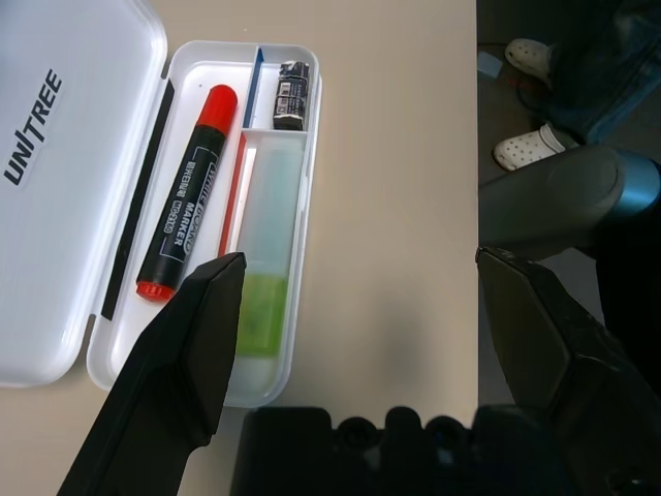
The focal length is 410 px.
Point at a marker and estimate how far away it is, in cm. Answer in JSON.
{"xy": [191, 197], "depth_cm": 20.2}
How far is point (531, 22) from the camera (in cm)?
127.4
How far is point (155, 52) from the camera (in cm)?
23.2
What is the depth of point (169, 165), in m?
0.220
